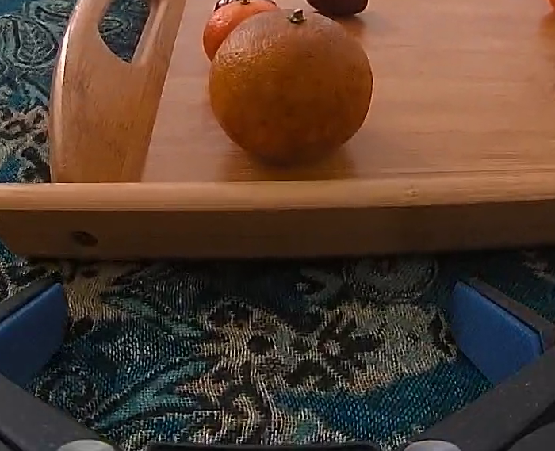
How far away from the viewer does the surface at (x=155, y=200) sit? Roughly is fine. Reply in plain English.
I'd say 156 mm.
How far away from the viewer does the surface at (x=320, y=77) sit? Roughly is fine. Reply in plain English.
I'd say 170 mm.
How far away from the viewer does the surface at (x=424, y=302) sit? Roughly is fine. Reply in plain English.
I'd say 164 mm.
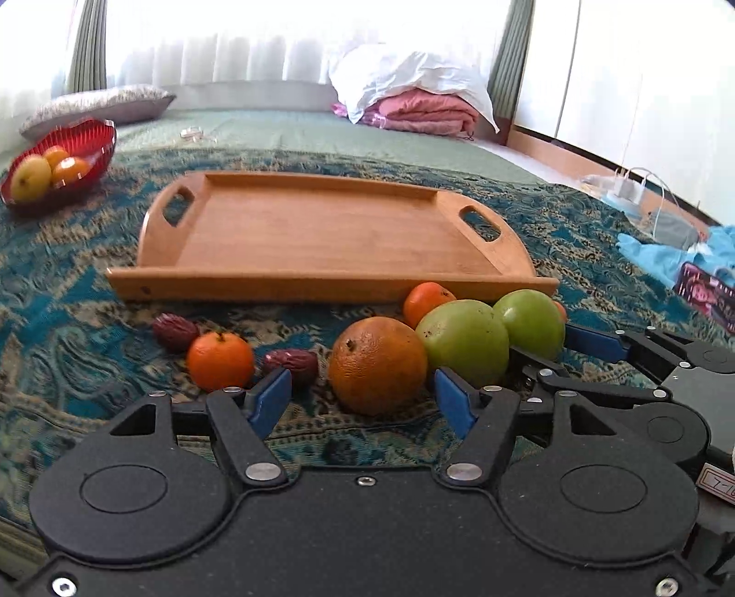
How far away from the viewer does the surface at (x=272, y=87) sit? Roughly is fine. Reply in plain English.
I'd say 1450 mm.
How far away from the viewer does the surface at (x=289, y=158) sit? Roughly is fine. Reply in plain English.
I'd say 597 mm.
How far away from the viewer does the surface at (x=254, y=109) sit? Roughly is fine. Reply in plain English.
I'd say 1485 mm.
